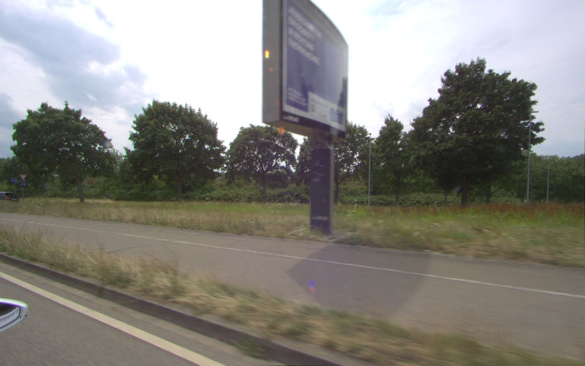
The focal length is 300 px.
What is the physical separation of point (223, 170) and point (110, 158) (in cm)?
1418

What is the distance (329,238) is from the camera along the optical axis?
24.9 ft

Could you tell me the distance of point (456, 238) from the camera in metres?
6.96

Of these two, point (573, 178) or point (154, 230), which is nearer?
point (154, 230)

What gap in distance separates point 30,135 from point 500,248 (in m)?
40.9

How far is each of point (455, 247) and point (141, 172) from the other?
121ft

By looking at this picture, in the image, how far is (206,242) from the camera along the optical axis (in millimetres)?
7414

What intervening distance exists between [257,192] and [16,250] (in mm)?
63292

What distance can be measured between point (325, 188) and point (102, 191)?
74.5 metres

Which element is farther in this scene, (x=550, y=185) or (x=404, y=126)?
(x=550, y=185)

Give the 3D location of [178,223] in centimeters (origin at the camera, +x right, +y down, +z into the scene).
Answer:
(-395, 115, 1032)

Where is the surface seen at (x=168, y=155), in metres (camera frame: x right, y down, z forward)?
(-13.72, -3.54, 33.00)

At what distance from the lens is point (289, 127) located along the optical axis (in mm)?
6678

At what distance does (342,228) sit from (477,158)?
26.1m

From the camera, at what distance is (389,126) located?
160 ft

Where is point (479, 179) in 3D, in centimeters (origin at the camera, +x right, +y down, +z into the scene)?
(2144, -96, 3433)

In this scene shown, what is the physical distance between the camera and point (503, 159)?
27.3m

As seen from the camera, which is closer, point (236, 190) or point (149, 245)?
point (149, 245)

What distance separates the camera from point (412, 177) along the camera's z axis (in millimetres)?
52175

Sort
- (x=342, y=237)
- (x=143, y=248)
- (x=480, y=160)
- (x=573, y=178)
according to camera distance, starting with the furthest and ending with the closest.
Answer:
(x=573, y=178)
(x=480, y=160)
(x=342, y=237)
(x=143, y=248)

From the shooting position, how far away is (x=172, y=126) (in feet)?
120

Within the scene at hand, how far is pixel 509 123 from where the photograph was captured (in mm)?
26055

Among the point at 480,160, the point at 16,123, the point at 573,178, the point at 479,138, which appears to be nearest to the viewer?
the point at 479,138
